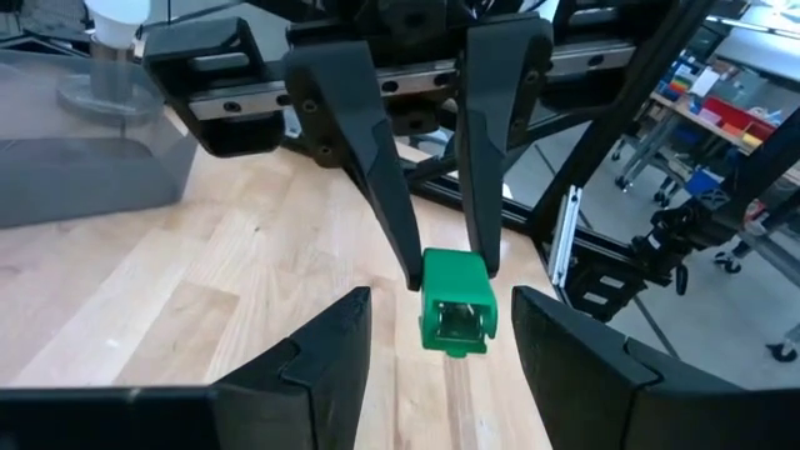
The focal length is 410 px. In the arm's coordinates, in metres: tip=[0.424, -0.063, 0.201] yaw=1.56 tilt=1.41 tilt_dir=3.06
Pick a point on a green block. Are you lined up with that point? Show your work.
Green block: pixel (459, 304)
Where the gripper would land if lowered vertically: (440, 299)
Offset right in the image ~ 0.000 m
Offset up in the image ~ -0.010 m
Image right, in the arm's axes = (cos(yaw), sin(yaw)) = (cos(1.56), sin(1.56)) = (0.011, 1.000)
Image up, in the arm's axes = (-sin(yaw), cos(yaw)) = (-1.000, 0.011)
Move = offset right * image right + offset up * image up = 0.000 * (0.011, 1.000) + (-0.010) * (-1.000, 0.011) = (0.010, 0.000) m
Goal = tip + move = (0.424, -0.063) + (0.010, 0.000) = (0.434, -0.063) m
Length of the move = sqrt(0.010**2 + 0.000**2) = 0.010 m
Lined up (within 0.02 m)? 0.010 < 0.02, so yes
